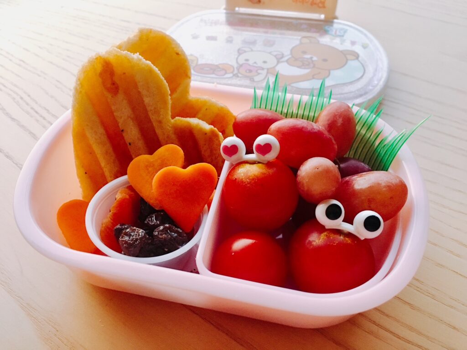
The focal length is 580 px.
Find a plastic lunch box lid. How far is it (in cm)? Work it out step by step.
Location: (283, 52)
Edges: (168, 31), (388, 66)
Apparent size = sqrt((388 - 168)**2 + (66 - 31)**2) = 223 px
Physical size ~ 13.0 cm
Distance = focal length * physical size / apparent size = 580 * 13.0 / 223 = 33.8 cm
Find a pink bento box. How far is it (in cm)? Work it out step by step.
Location: (210, 287)
Edges: (14, 208), (414, 273)
Apparent size = sqrt((414 - 14)**2 + (273 - 208)**2) = 405 px
Physical size ~ 14.5 cm
Distance = focal length * physical size / apparent size = 580 * 14.5 / 405 = 20.8 cm
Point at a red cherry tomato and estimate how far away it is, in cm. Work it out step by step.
Location: (329, 259)
Edges: (288, 249), (374, 269)
Apparent size = sqrt((374 - 288)**2 + (269 - 249)**2) = 88 px
Physical size ~ 3.1 cm
Distance = focal length * physical size / apparent size = 580 * 3.1 / 88 = 20.4 cm
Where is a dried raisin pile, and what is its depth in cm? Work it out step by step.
Location: (151, 234)
Edges: (115, 236), (185, 233)
Apparent size = sqrt((185 - 115)**2 + (236 - 233)**2) = 70 px
Physical size ~ 2.6 cm
Distance = focal length * physical size / apparent size = 580 * 2.6 / 70 = 21.5 cm
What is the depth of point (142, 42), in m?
0.245
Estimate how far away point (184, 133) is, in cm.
24.5
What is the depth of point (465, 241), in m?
0.240
